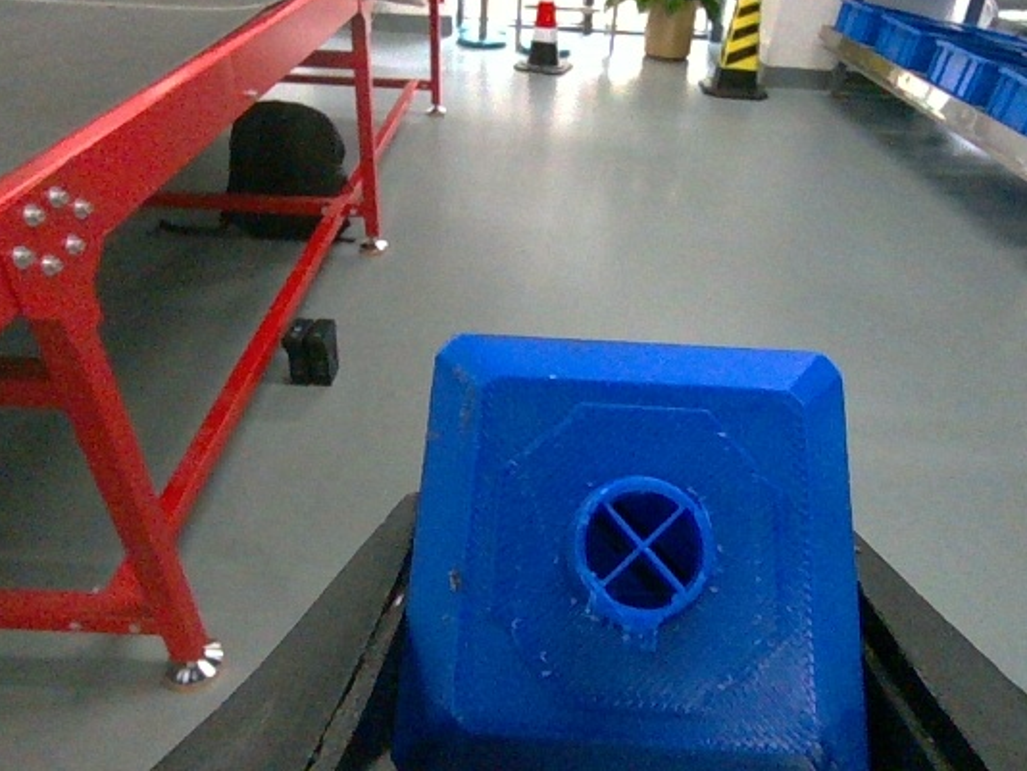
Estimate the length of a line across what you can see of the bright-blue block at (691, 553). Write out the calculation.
True size: about 4.2 cm
Edges: (414, 553), (852, 553)
Size in pixels = 852 - 414 = 438 px
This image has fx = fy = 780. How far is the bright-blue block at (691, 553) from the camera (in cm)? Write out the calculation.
Depth = focal length * true size / size in pixels = 780 * 4.2 / 438 = 7.5 cm
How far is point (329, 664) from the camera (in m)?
0.069
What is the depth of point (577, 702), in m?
0.066
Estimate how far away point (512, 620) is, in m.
0.070
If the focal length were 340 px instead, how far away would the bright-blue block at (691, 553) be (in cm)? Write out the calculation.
Depth = focal length * true size / size in pixels = 340 * 4.2 / 438 = 3.3 cm
